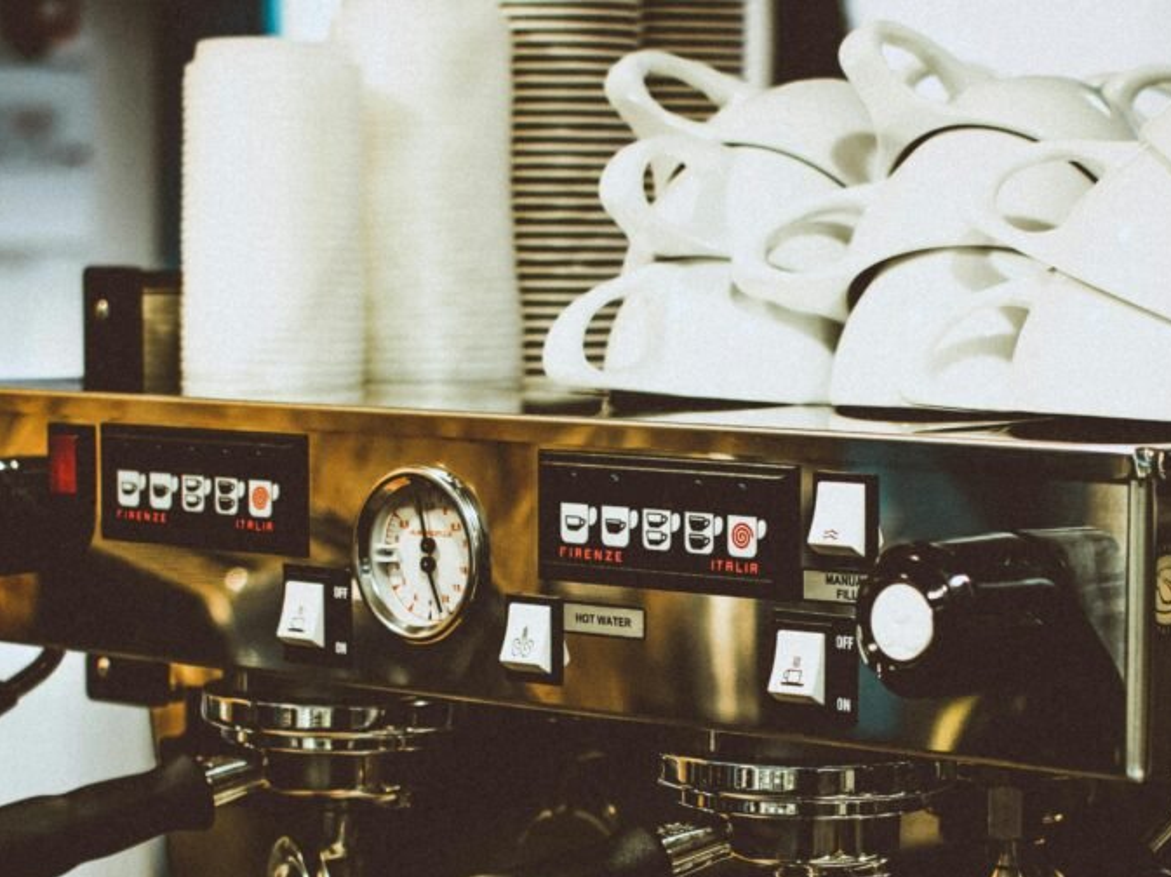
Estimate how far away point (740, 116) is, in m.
1.532
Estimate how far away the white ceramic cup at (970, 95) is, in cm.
146.4
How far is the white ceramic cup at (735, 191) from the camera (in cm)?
152.1
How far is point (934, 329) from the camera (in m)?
1.439
